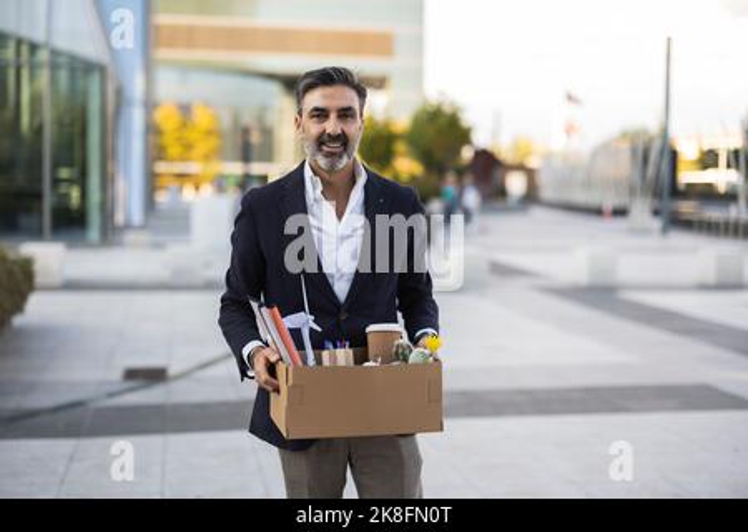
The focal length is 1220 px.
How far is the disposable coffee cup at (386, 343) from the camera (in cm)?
349.6
